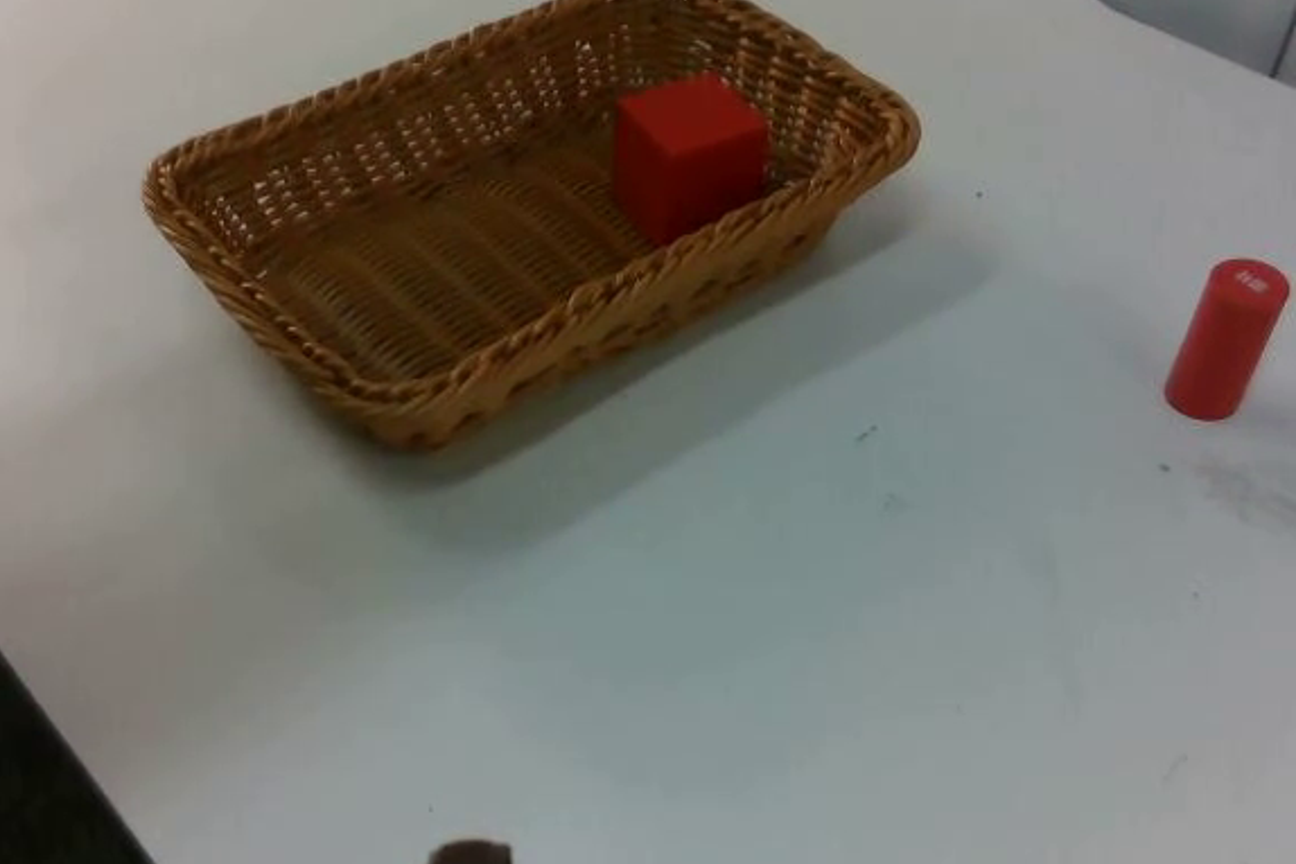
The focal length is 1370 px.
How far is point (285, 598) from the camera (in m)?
0.502
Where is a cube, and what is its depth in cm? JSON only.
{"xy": [689, 152], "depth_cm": 56.9}
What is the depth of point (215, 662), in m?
0.484
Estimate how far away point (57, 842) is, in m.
1.353
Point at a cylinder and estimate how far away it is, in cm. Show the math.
Location: (1227, 339)
Edges: (1191, 419), (1260, 259)
Size in pixels = √((1260 − 1191)² + (419 − 259)²) = 174 px
Real size ≈ 6.6 cm
Distance = focal length × real size ÷ size in pixels = 1370 × 6.6 ÷ 174 = 52.0 cm
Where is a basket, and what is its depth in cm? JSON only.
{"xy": [414, 400], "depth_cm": 48.9}
